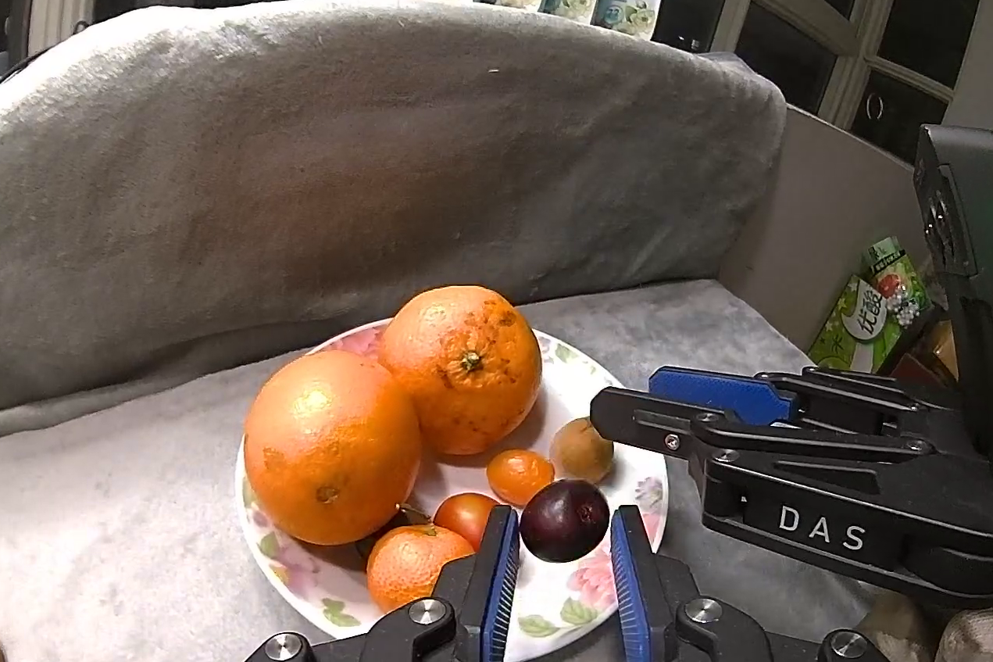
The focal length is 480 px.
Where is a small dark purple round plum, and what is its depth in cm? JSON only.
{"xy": [567, 517], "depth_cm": 11.4}
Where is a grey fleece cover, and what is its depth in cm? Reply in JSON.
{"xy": [185, 195], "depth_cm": 15.1}
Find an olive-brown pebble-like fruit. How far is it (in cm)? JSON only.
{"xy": [580, 453], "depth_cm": 17.7}
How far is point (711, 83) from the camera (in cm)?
27.6
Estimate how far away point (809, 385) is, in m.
0.164
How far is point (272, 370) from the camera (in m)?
0.230
